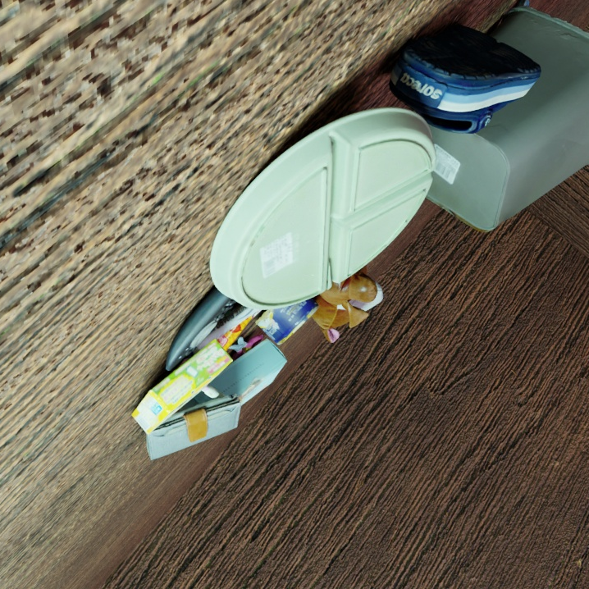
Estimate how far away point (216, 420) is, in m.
0.996
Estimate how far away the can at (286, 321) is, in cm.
107.1
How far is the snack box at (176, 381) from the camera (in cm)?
78.9
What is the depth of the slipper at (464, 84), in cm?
74.0
